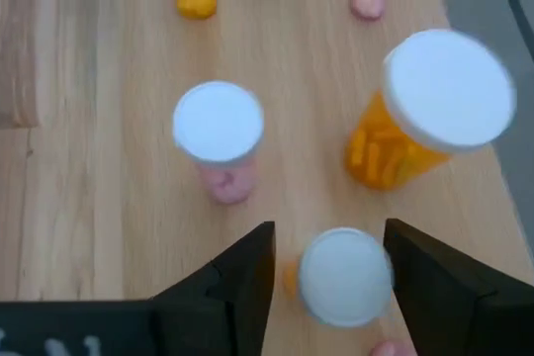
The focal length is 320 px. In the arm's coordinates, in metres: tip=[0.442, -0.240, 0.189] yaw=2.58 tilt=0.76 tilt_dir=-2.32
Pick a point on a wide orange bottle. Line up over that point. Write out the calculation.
Wide orange bottle: pixel (429, 119)
Spot straight below the gripper: (329, 234)
Error right in the picture ≈ 0.027 m
Error up in the picture ≈ 0.034 m
Picture right, in the arm's axes = (cos(yaw), sin(yaw)) = (cos(2.58), sin(2.58)) = (-0.846, 0.533)
Picture up, in the arm's axes = (-sin(yaw), cos(yaw)) = (-0.533, -0.846)
Move = error right · picture right + error up · picture up = 0.027 · (-0.846, 0.533) + 0.034 · (-0.533, -0.846) = (-0.041, -0.014) m
Target = tip + move = (0.442, -0.240) + (-0.041, -0.014) = (0.401, -0.254) m
Distance to move = √((-0.041)² + (-0.014)²) = 0.043 m
Lined up before the move (within 0.02 m)? 0.043 ≥ 0.02, so no
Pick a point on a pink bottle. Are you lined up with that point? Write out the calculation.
Pink bottle: pixel (218, 133)
Spot straight below the gripper: (329, 234)
Error right in the picture ≈ -0.039 m
Error up in the picture ≈ 0.024 m
Picture right, in the arm's axes = (cos(yaw), sin(yaw)) = (cos(2.58), sin(2.58)) = (-0.846, 0.533)
Picture up, in the arm's axes = (-sin(yaw), cos(yaw)) = (-0.533, -0.846)
Move = error right · picture right + error up · picture up = -0.039 · (-0.846, 0.533) + 0.024 · (-0.533, -0.846) = (0.020, -0.041) m
Target = tip + move = (0.442, -0.240) + (0.020, -0.041) = (0.462, -0.281) m
Distance to move = √(0.020² + (-0.041)²) = 0.046 m
Lined up (within 0.02 m)? 0.046 ≥ 0.02, so no
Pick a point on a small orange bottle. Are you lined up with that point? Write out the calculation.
Small orange bottle: pixel (345, 280)
Spot straight below the gripper: (329, 234)
Error right in the picture ≈ -0.002 m
Error up in the picture ≈ -0.017 m
Picture right, in the arm's axes = (cos(yaw), sin(yaw)) = (cos(2.58), sin(2.58)) = (-0.846, 0.533)
Picture up, in the arm's axes = (-sin(yaw), cos(yaw)) = (-0.533, -0.846)
Move = error right · picture right + error up · picture up = -0.002 · (-0.846, 0.533) + (-0.017) · (-0.533, -0.846) = (0.011, 0.013) m
Target = tip + move = (0.442, -0.240) + (0.011, 0.013) = (0.453, -0.227) m
Distance to move = √(0.011² + 0.013²) = 0.017 m
Lined up (within 0.02 m)? 0.017 < 0.02, so yes
